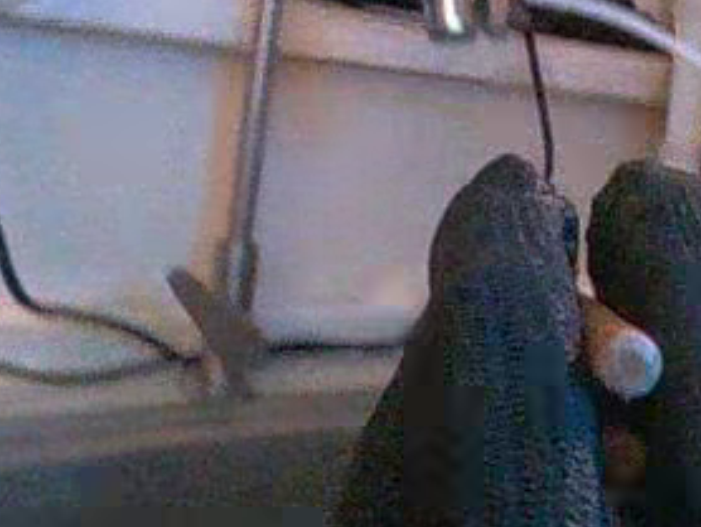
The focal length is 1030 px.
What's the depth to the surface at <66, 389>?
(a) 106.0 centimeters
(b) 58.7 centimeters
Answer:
(b)
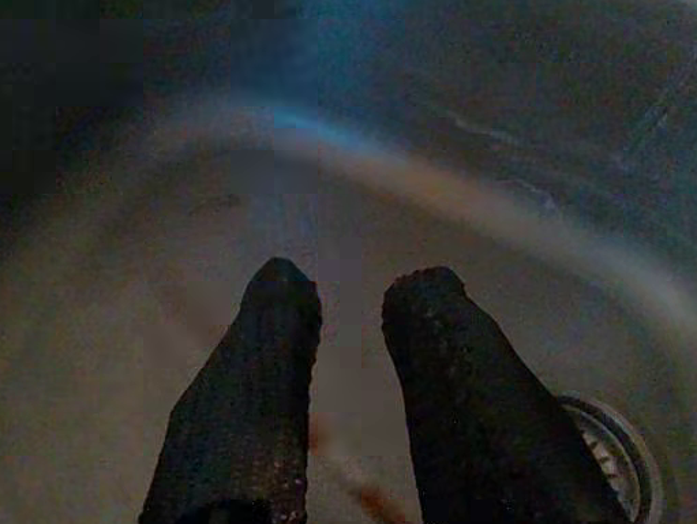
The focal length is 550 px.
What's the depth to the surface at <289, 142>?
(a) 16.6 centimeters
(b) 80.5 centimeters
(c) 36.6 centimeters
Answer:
(c)
